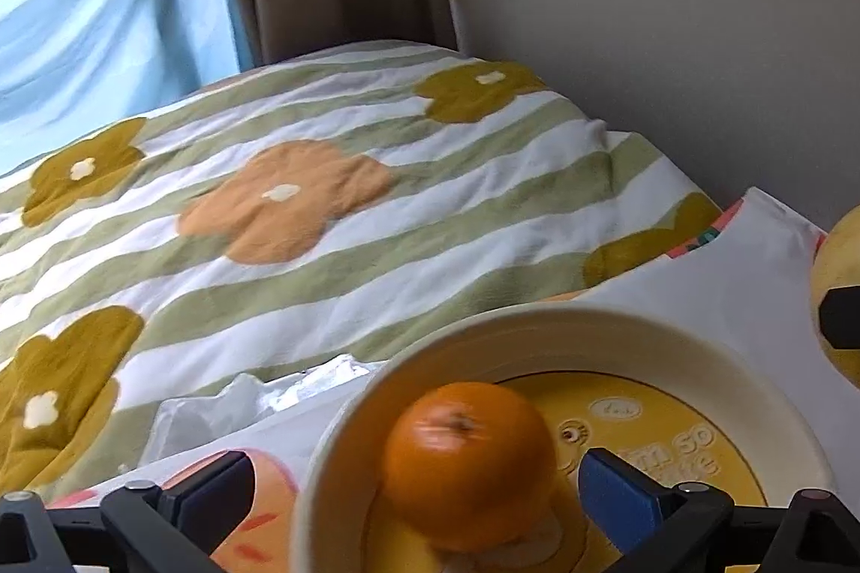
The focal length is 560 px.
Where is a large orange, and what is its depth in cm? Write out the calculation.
Pixel: (469, 455)
Endpoints: (383, 466), (555, 466)
Size in pixels = 555 - 383 = 172 px
Real size ≈ 5.8 cm
Distance from the camera = focal length × real size / size in pixels = 560 × 5.8 / 172 = 18.9 cm
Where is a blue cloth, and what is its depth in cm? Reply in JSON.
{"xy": [73, 19], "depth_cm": 99.9}
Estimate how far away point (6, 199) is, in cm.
84.7
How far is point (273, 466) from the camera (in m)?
0.24
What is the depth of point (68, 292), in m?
0.64
